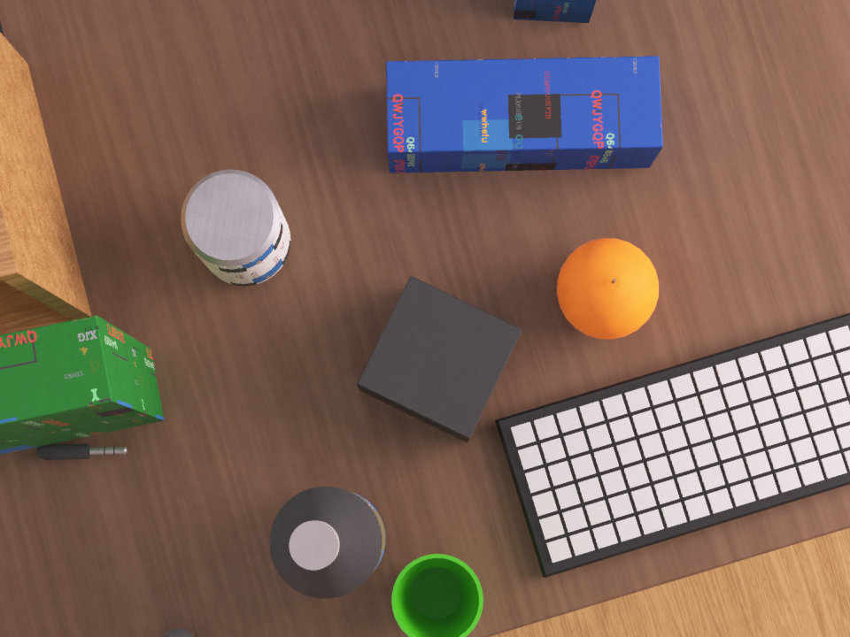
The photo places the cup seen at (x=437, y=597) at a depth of 1.26 m.
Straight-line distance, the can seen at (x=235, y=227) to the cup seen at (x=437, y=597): 0.33 m.
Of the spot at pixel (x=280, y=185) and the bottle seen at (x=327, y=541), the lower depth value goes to the bottle seen at (x=327, y=541).
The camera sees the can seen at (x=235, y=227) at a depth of 1.19 m.
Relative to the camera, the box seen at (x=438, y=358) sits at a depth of 1.23 m.
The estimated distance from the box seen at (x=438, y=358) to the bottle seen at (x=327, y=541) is 0.28 m.
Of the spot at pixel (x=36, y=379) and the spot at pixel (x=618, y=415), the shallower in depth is the spot at pixel (x=36, y=379).
